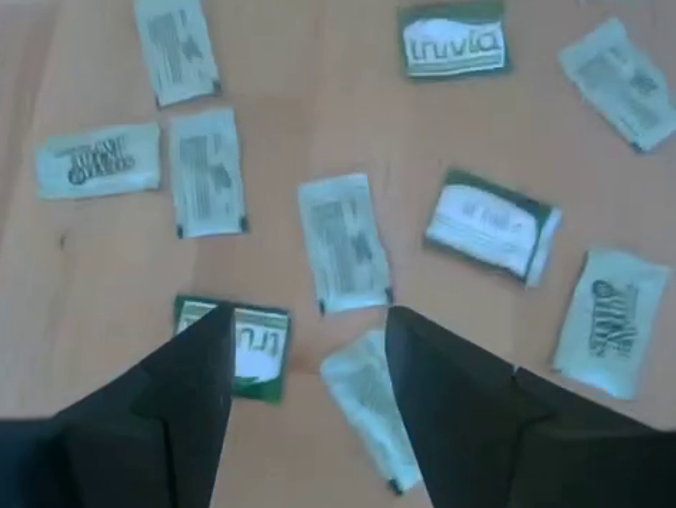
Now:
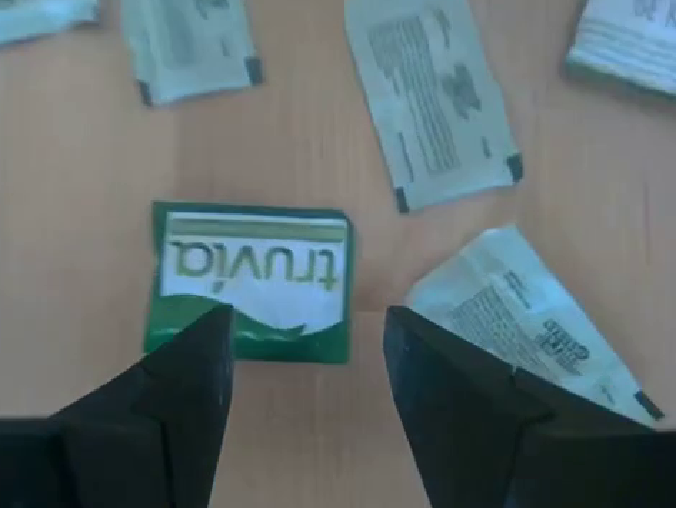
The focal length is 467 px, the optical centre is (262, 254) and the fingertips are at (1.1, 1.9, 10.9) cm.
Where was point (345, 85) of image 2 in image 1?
[294, 237]
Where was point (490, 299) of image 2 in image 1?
[370, 372]
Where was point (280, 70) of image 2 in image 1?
[258, 225]
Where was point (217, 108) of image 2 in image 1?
[221, 243]
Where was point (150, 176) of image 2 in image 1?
[177, 279]
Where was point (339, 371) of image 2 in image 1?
[275, 409]
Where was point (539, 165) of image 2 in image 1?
[404, 295]
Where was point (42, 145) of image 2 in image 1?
[117, 255]
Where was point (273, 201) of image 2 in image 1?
[246, 300]
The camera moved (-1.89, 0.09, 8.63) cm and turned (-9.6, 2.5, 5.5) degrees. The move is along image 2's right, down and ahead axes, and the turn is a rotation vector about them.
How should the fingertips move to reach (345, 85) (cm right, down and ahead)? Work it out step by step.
Match in image 1: (294, 237)
Lens distortion: small
Without the rotation = (294, 237) rotated by (9.6, -2.5, -5.5) degrees = (268, 156)
Parallax in x = 268 − 345 = -77 px
Pixels from centre = 268 − 262 = 6 px
Depth = (focal length × move right − pixels from centre × move ahead) ÷ parallax = (467 × (-1.89) − 6 × 8.63) ÷ (-77) = (-882.63 − 51.78) ÷ (-77) = -934.41 ÷ (-77) = 12.1 cm
Right of the camera = (x − centre x) × depth ÷ focal length = (345 − 262) × 12.1 ÷ 467 = 2.2 cm
Down from the camera = (y − centre y) × depth ÷ focal length = (85 − 254) × 12.1 ÷ 467 = -4.4 cm
From the fingertips = (right, down, depth) − fingertips = (2.2, -4.4, 12.1) − (1.1, 1.9, 10.9) = (1.1, -6.3, 1.2) cm
Is that point where the fingertips would close? no
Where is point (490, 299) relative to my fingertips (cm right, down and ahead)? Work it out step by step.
Match in image 1: (370, 372)
Lens distortion: small
Without the rotation = (370, 372) rotated by (9.6, -2.5, -5.5) degrees = (353, 281)
Parallax in x = 353 − 490 = -137 px
Pixels from centre = 353 − 262 = 91 px
Depth = (focal length × move right − pixels from centre × move ahead) ÷ parallax = (467 × (-1.89) − 91 × 8.63) ÷ (-137) = (-882.63 − 785.33) ÷ (-137) = -1667.96 ÷ (-137) = 12.2 cm
Right of the camera = (x − centre x) × depth ÷ focal length = (490 − 262) × 12.2 ÷ 467 = 6.0 cm
Down from the camera = (y − centre y) × depth ÷ focal length = (299 − 254) × 12.2 ÷ 467 = 1.2 cm
From the fingertips = (right, down, depth) − fingertips = (6.0, 1.2, 12.2) − (1.1, 1.9, 10.9) = (4.9, -0.7, 1.3) cm
Is that point where the fingertips would close? maybe
